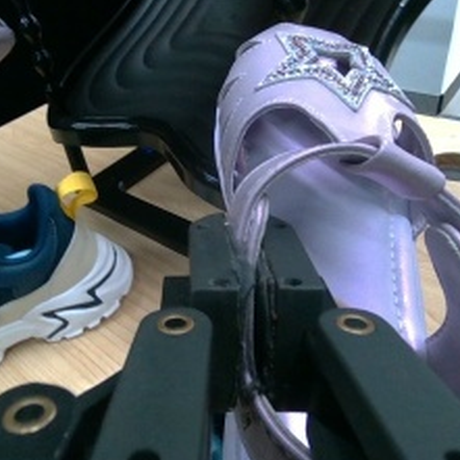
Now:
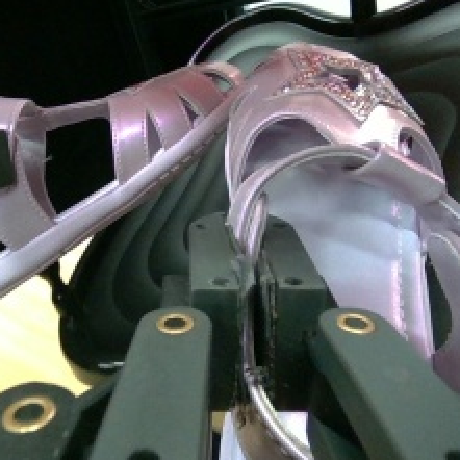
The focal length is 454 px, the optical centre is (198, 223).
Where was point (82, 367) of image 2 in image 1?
[61, 129]
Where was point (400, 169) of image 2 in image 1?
moved
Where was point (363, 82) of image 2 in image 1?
moved
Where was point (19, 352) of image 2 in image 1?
[13, 163]
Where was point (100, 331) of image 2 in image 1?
[77, 113]
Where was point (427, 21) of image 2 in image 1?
out of view
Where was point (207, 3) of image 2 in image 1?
out of view
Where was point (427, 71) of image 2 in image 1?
out of view
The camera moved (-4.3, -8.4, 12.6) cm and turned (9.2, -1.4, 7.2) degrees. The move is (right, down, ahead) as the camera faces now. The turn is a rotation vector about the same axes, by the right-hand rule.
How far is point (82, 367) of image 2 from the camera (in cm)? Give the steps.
Match in image 1: (61, 129)
Lens distortion: small
Without the rotation = (61, 129) rotated by (-9.2, 1.4, -7.2) degrees = (69, 220)
Shift in y = 220 − 367 = -147 px
Pixels from centre = 220 − 223 = -3 px
Depth = (focal length × move down − pixels from centre × move ahead) ÷ shift = (454 × (-8.4) − (-3) × 12.6) ÷ (-147) = (-3813.6 − (-37.8)) ÷ (-147) = -3775.8 ÷ (-147) = 25.7 cm
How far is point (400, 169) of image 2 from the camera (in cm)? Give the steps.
Match in image 1: it moved, so can't triangulate
Depth ≈ 10.6 cm
